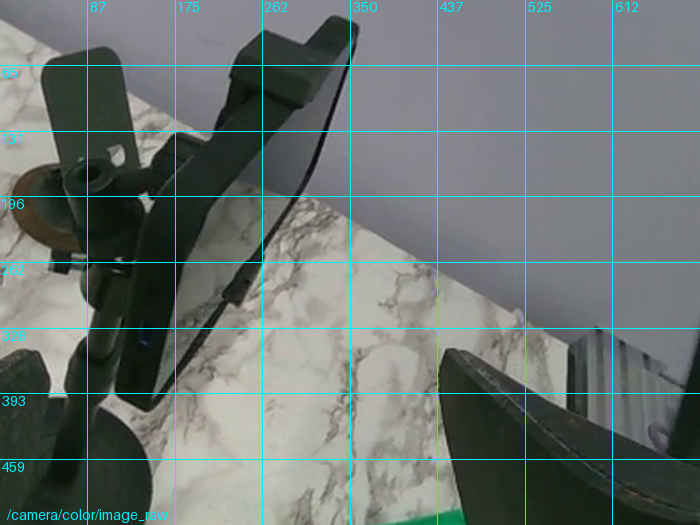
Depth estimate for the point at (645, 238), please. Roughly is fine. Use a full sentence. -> Looking through the camera, the point at (645, 238) is about 69 cm away.
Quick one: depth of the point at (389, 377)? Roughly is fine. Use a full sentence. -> The range from the camera to the point at (389, 377) is 59 cm.
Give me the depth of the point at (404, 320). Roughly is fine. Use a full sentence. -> In camera coordinates, the point at (404, 320) has a depth of 64 cm.
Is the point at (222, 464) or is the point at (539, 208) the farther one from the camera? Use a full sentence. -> As for the point at (222, 464) and the point at (539, 208), the farther away is the point at (539, 208).
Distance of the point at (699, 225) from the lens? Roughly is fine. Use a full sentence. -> Seen from the camera, the point at (699, 225) lies at a depth of 67 cm.
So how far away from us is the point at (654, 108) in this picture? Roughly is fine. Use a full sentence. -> The distance from the camera to the point at (654, 108) is 61 cm.
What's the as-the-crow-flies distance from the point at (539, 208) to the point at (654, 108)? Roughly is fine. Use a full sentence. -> Measured point to point, the point at (539, 208) and the point at (654, 108) are 13 cm apart.
